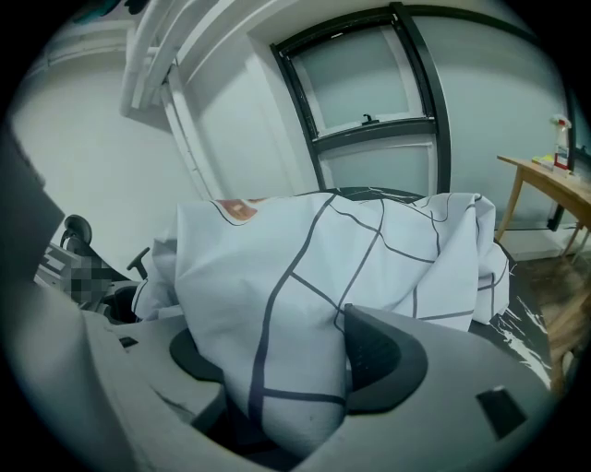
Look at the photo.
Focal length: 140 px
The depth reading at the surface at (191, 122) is 69.6 cm.
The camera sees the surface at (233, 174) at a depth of 102.6 cm.
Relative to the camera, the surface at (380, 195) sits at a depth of 28.8 cm.
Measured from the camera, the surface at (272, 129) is 70.1 cm away.
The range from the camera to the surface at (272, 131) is 70.9 cm.
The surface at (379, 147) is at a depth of 77.9 cm.
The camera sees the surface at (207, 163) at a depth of 86.5 cm.
